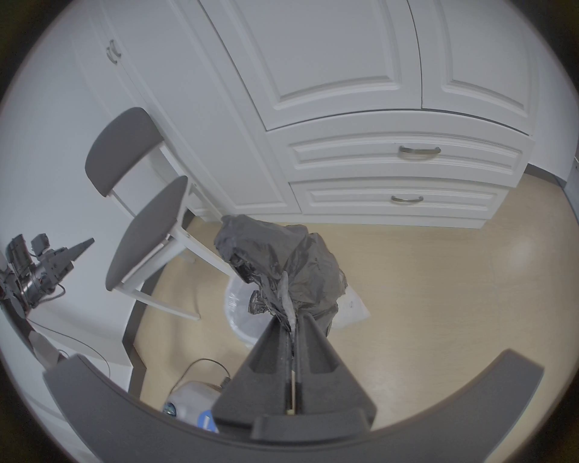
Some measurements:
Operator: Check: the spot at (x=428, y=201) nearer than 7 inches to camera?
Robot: no
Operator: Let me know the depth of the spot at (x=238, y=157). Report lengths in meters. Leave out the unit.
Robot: 0.501
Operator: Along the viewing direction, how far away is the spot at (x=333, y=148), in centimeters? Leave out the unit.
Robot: 37.4
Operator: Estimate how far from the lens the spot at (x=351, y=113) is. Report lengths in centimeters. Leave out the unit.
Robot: 29.7
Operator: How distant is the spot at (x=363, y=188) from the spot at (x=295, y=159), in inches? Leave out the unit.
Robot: 9.3
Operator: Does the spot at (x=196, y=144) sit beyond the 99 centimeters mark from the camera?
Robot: no
